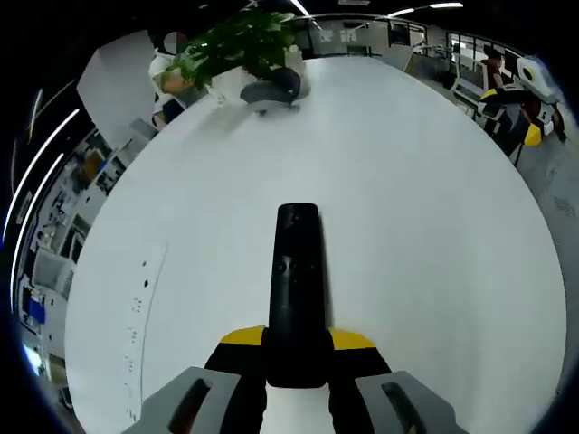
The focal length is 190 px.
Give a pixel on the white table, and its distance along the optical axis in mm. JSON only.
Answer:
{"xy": [417, 226], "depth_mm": 156}

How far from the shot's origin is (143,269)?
19.8 cm

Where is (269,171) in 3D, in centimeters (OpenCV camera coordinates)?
(-4.0, -8.0, 23.9)

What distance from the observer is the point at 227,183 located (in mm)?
245

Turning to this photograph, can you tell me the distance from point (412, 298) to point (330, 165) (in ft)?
0.569

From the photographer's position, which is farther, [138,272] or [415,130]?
[415,130]

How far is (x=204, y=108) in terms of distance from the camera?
1.969ft

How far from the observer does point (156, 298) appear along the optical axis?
17.0 cm

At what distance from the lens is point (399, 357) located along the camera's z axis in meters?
0.104

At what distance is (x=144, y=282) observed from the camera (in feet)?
0.612

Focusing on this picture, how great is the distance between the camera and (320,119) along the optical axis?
0.296 meters

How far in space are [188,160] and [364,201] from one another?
349 mm

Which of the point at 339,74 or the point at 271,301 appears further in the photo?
the point at 339,74

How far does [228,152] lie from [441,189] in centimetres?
32.7

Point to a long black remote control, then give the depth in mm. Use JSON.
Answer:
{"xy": [297, 290], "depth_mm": 118}

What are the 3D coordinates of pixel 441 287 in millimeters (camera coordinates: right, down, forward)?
(118, 45, 123)

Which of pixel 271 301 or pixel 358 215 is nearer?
pixel 271 301

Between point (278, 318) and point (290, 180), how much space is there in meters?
0.159

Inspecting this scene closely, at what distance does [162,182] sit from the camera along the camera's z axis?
12.29 inches
